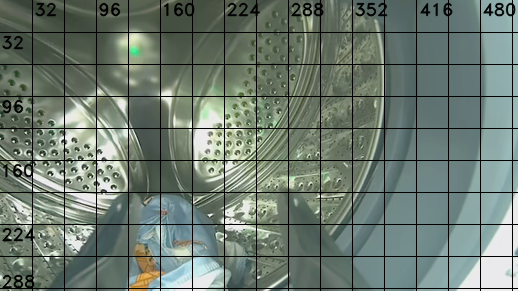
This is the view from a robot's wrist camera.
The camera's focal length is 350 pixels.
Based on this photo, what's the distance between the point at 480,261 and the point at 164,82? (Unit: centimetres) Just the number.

29.2

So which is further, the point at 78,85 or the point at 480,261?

point at 78,85

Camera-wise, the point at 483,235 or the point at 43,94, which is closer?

point at 483,235

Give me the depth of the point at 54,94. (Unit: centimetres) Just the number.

31.8

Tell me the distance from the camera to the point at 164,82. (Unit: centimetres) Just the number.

34.4

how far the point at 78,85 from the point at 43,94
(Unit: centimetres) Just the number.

3.6

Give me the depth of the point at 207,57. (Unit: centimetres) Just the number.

34.9

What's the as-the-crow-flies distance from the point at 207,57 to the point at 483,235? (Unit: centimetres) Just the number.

28.1

